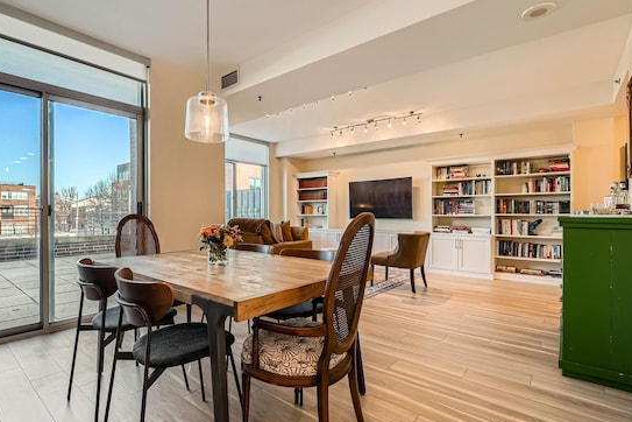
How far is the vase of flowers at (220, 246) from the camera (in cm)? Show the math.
Endpoints: (200, 240), (241, 240)
Actual size ≈ 27.7 cm
Size in pixels = 241 - 200 = 41 px
Focal length ≈ 330 px
Depth = focal length · actual size / size in pixels = 330 · 27.7 / 41 = 223.0 cm
